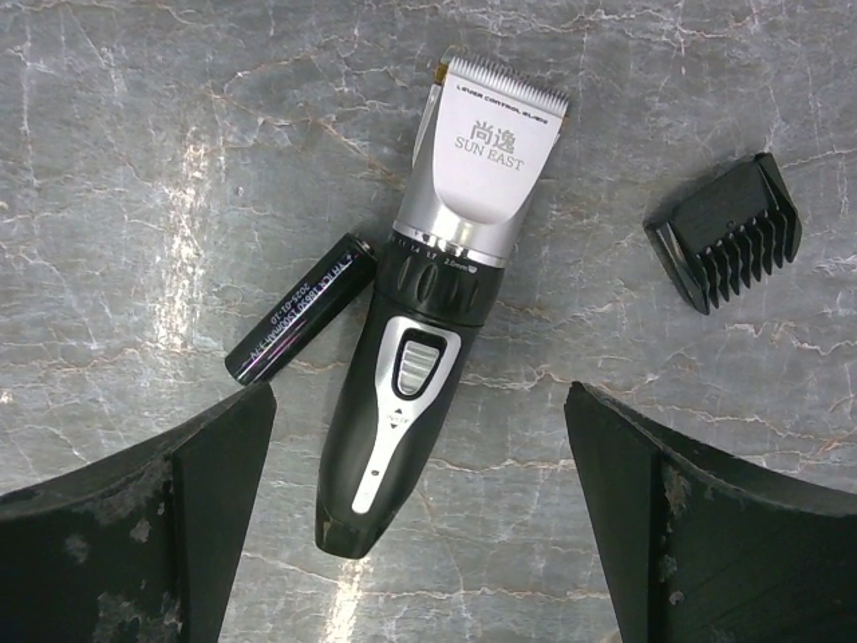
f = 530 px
With x increasing rightward in the image, would sorting the list [the clipper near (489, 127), the battery near (340, 275)] by ascending x leave it unchanged? Format: JSON

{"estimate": "no"}

Suppose a toss meant for the battery near (340, 275) hit the clipper instead. Did it go wide to the right or left of the target, as seen by the camera? Format: JSON

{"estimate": "right"}

Which of the clipper or the battery near (340, 275) sits with a smaller gap to the image's lower border? Format: JSON

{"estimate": "the battery"}

